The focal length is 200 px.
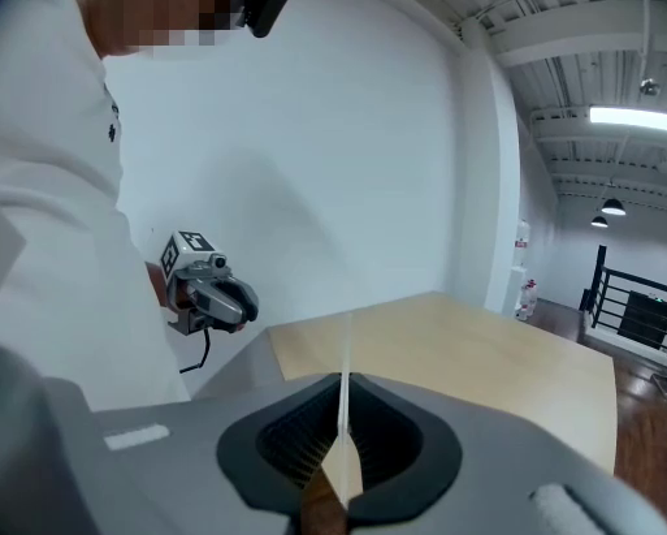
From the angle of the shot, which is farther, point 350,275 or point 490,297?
point 490,297

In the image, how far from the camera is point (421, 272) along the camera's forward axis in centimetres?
109.5

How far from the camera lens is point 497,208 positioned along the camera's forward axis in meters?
0.987

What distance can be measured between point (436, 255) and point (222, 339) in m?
1.209

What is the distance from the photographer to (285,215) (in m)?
0.702

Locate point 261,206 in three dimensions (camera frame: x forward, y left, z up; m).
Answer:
(0.659, 0.250, 0.215)

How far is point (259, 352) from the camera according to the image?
2.428 feet

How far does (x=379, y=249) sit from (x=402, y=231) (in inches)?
6.91

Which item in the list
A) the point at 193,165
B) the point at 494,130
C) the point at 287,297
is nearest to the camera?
the point at 193,165

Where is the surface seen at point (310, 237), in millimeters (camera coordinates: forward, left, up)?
(758, 91, 116)

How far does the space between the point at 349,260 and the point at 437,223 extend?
2.138 ft

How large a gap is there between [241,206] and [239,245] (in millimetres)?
133

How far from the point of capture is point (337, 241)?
814mm

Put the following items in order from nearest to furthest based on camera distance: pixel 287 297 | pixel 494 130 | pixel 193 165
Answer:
pixel 193 165 < pixel 287 297 < pixel 494 130

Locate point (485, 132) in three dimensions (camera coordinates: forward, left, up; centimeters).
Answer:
(95.2, -98.4, 91.7)

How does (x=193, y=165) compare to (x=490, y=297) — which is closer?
(x=193, y=165)

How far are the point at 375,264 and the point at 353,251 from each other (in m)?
0.144

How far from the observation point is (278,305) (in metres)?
0.749

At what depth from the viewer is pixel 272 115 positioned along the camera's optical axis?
0.605 m

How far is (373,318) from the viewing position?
820 mm

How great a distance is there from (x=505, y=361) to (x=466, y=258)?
913mm

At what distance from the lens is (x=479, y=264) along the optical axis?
3.699ft

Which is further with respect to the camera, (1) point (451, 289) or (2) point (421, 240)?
(1) point (451, 289)
